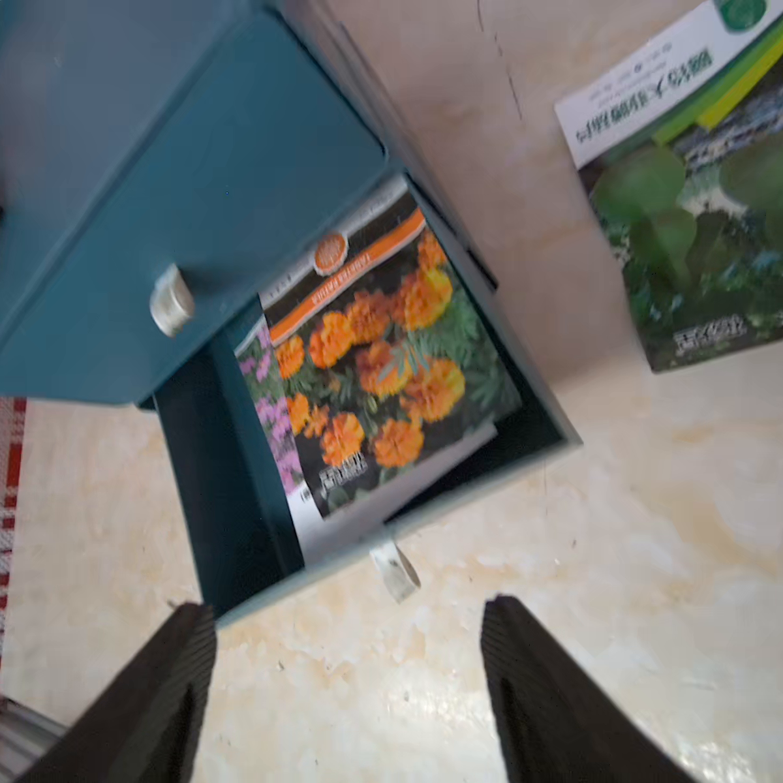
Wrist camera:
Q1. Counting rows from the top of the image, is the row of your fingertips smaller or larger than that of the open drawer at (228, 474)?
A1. larger

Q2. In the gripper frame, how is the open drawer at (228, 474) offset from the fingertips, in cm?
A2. left 6.7 cm / down 7.1 cm / forward 14.8 cm

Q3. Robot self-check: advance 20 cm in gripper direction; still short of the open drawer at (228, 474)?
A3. no

